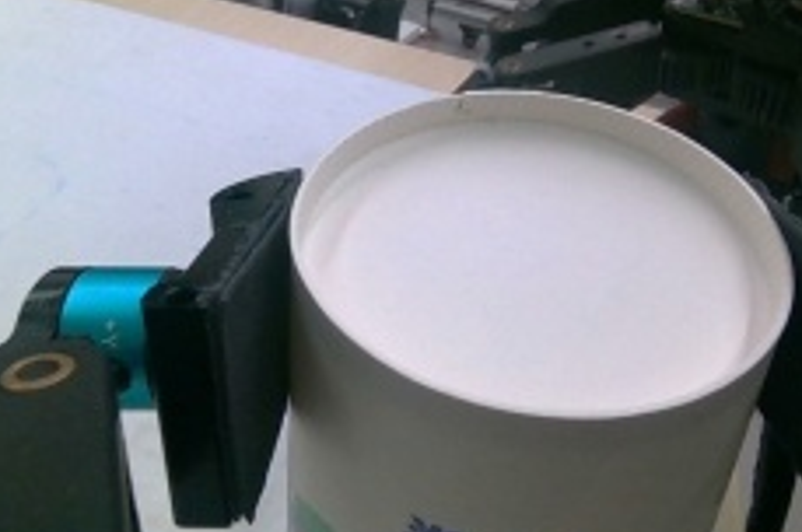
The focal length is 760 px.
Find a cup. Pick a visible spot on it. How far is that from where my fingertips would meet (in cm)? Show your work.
Where the fingertips would meet: pixel (509, 269), depth ≈ 11.4 cm
Cup: pixel (544, 260), depth ≈ 8.7 cm
Forward = object depth − fingertip depth = 8.7 − 11.4 = -2.7 cm
Right of the fingertips ≈ 0.2 cm
Down from the fingertips ≈ -0.3 cm
Straight-line distance = √(forward² + right² + down²) = √((-2.7)² + 0.2² + (-0.3)²) = 2.7 cm
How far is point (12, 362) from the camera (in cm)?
6.8
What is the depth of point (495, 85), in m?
0.211
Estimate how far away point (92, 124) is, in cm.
40.7
